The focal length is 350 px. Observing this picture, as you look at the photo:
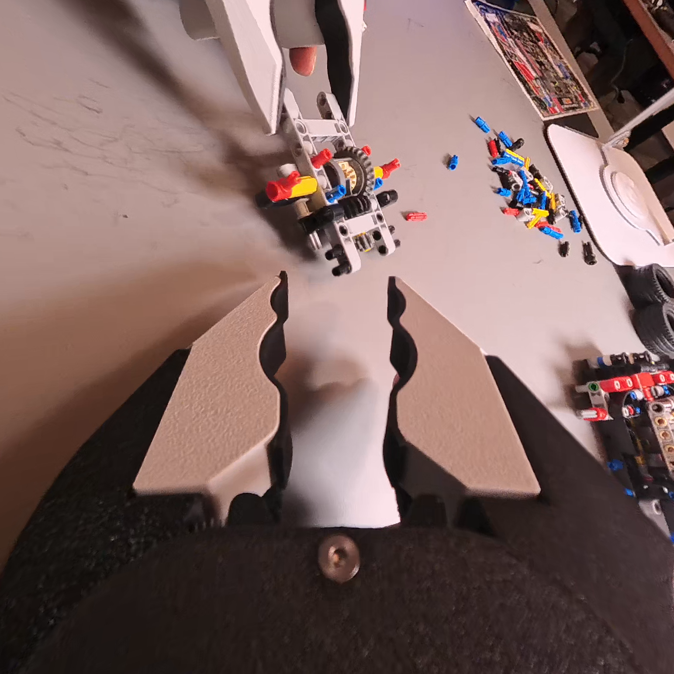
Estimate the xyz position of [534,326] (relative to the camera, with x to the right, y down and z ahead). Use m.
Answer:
(0.137, -0.009, 0.242)

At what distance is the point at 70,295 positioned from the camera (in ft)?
0.402

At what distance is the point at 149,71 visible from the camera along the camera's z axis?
0.160 metres

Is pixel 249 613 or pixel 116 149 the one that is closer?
pixel 249 613

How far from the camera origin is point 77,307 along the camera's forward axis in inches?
4.84

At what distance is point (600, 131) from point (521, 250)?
340 mm

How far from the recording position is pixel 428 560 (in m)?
0.052

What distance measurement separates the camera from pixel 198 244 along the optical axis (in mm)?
149

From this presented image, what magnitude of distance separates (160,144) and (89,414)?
0.117 meters

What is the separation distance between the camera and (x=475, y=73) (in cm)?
32.1

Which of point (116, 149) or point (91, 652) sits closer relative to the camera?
point (91, 652)

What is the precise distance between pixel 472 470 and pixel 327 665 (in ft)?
0.123

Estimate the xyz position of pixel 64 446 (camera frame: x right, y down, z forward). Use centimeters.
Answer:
(-8.3, 3.3, 11.2)

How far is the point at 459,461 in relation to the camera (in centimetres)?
6.8

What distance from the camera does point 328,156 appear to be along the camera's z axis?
0.484ft

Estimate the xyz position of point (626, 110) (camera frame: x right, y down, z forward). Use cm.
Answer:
(173.3, -136.4, 197.1)

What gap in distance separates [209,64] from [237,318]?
0.163m

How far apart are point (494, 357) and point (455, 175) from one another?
20.9 centimetres

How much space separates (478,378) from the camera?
8.5cm

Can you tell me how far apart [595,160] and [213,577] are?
1.690 ft
